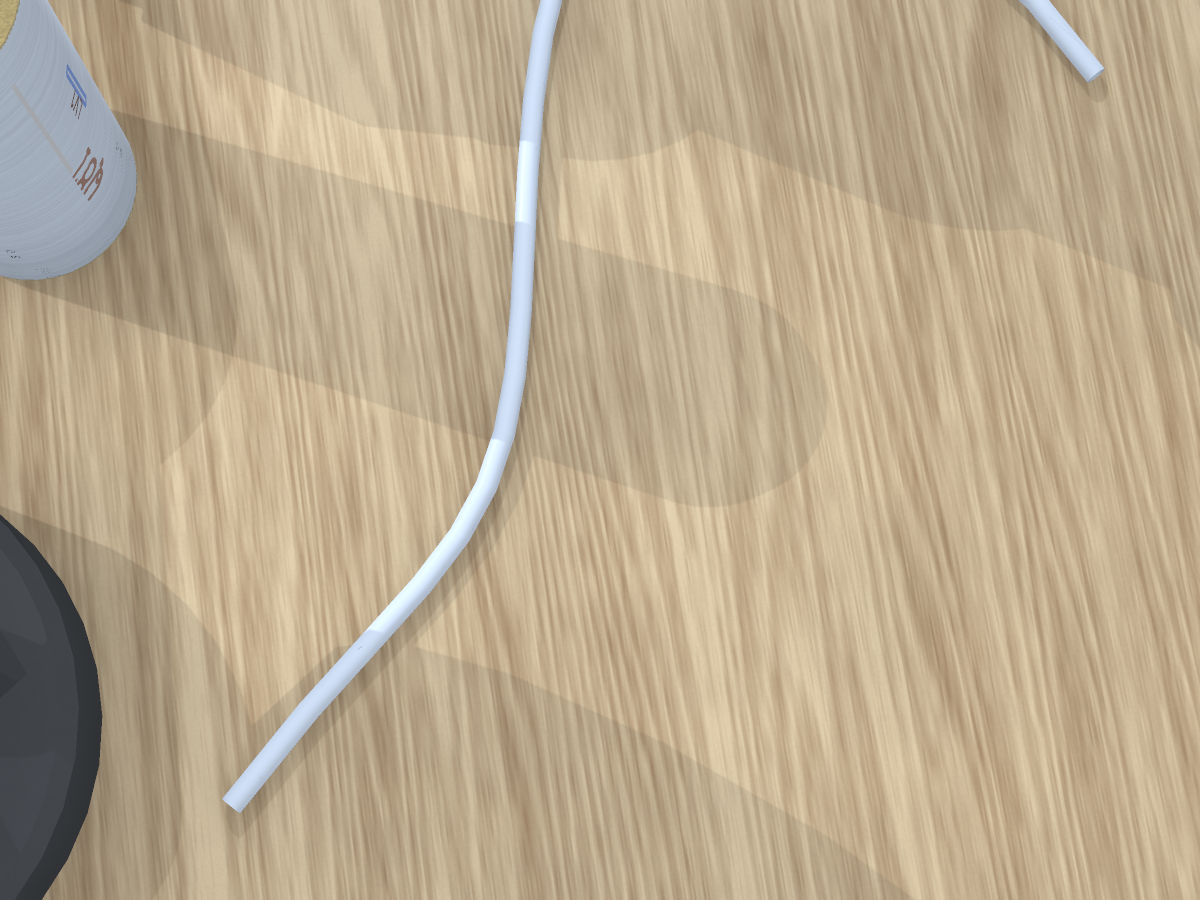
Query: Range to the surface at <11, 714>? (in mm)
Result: 514 millimetres
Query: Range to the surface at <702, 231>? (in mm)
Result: 577 millimetres
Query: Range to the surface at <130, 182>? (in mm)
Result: 565 millimetres
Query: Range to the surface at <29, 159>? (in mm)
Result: 494 millimetres
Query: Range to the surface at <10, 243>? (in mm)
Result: 536 millimetres
